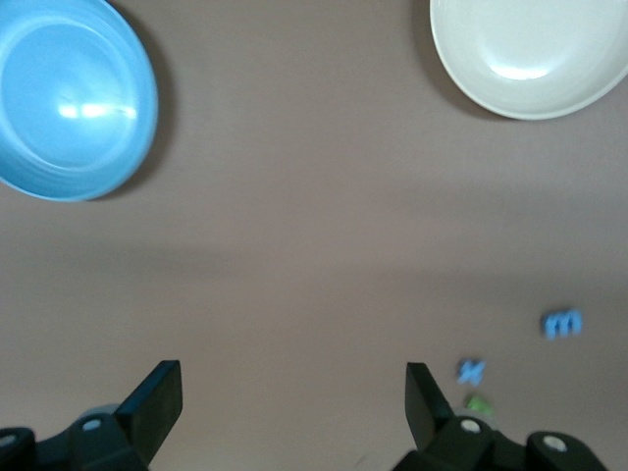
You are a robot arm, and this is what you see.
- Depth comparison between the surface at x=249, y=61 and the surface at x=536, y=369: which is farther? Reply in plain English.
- That's the surface at x=536, y=369.
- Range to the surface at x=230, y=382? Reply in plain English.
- It's 43.8 cm away.
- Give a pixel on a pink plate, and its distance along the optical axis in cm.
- I can't answer that: there isn't a pink plate in the photo.
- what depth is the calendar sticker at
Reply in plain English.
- I don't see any calendar sticker in this image.
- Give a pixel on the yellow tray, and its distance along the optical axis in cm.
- I'd need a view that shows the yellow tray, and this one doesn't.
